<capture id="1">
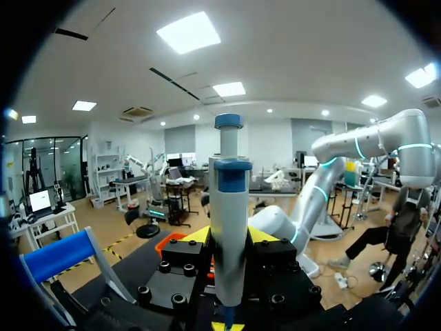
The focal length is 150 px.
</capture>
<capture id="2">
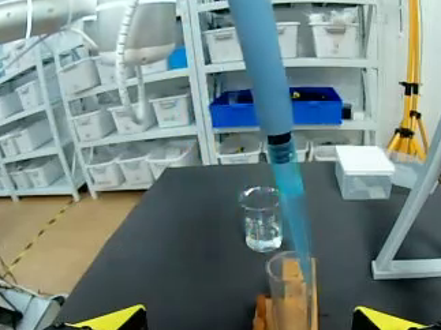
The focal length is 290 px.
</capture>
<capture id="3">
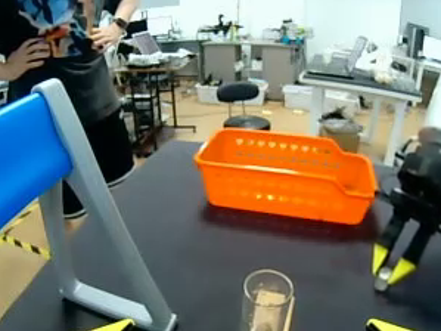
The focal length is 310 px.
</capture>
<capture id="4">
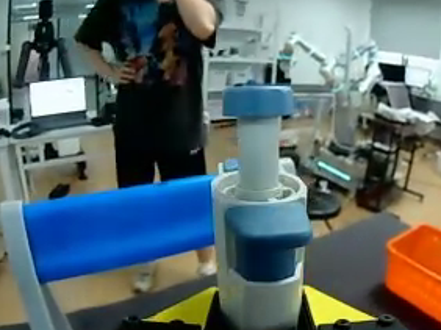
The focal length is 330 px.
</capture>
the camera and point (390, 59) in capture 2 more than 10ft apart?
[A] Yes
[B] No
B
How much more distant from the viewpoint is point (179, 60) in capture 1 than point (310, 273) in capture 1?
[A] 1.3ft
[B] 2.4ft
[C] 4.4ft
B
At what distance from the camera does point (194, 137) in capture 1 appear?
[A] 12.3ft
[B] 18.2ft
B
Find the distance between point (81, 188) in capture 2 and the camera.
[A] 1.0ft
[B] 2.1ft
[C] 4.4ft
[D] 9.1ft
D
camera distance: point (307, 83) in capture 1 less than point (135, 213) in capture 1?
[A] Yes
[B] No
B
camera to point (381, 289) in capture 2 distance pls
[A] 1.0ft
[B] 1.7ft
A
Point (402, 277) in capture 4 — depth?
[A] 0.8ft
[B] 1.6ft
B
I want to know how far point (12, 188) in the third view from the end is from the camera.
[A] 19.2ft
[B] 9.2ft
B
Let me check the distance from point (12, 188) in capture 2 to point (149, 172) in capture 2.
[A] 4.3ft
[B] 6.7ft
B
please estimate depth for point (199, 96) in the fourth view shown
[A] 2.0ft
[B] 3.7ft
B
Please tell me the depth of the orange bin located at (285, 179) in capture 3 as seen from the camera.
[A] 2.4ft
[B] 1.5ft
B
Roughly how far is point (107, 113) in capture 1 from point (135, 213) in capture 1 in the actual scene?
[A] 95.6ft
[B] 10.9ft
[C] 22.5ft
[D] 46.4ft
B
